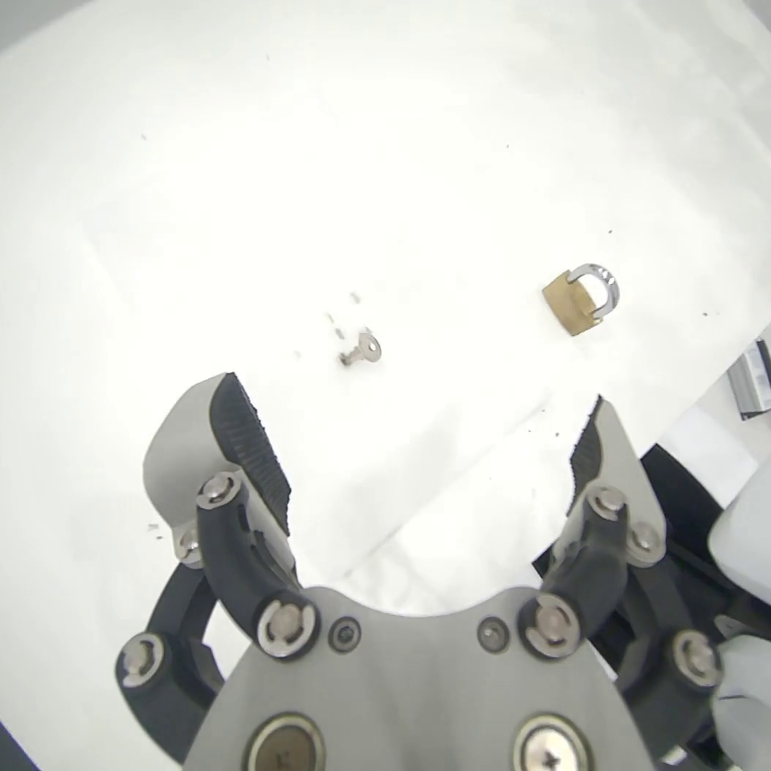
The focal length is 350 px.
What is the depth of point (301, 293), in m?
0.244
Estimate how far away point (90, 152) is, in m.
0.230
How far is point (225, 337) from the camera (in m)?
0.232
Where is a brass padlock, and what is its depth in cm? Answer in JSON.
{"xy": [568, 298], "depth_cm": 25.4}
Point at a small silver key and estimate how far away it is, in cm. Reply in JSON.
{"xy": [366, 352], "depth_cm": 24.6}
